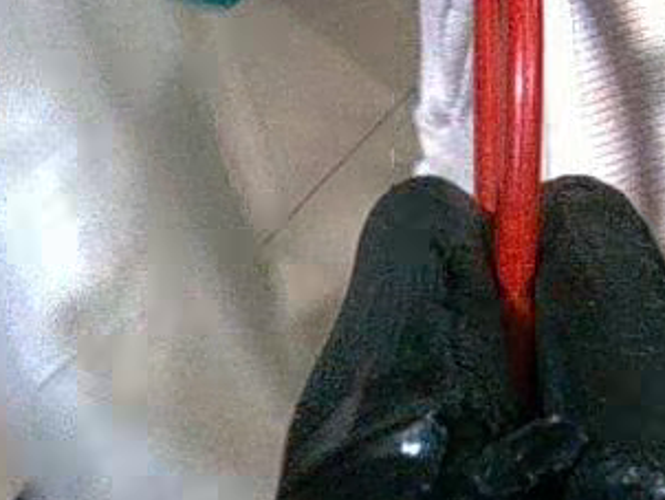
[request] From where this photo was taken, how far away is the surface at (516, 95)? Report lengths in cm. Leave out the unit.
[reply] 9.1
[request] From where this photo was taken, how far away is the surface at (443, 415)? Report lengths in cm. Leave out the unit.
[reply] 6.3
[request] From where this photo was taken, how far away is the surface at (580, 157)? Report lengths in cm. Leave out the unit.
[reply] 11.7
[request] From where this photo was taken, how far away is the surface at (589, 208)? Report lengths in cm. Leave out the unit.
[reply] 8.4
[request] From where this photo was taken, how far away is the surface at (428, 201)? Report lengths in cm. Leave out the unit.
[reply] 8.4
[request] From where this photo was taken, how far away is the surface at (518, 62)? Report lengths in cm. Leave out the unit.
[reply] 9.2
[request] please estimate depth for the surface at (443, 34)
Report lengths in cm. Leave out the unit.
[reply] 13.0
